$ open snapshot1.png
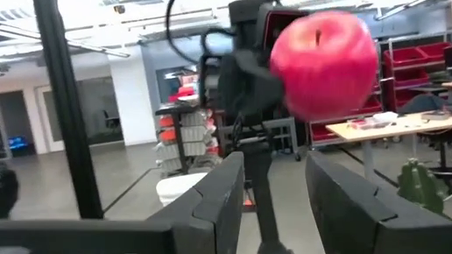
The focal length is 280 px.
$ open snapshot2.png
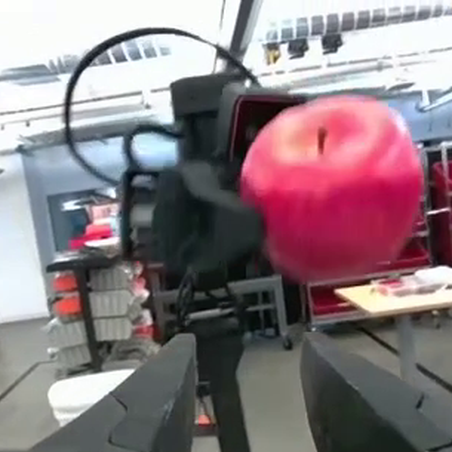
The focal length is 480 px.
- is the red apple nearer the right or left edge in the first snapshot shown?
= right
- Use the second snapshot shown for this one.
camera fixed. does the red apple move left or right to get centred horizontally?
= left
